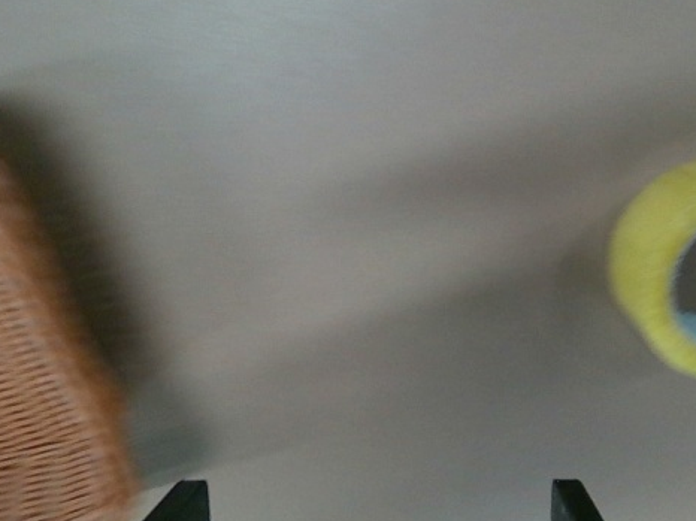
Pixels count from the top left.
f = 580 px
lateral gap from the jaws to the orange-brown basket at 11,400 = left 23.1 cm
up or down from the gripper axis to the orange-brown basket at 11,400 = down
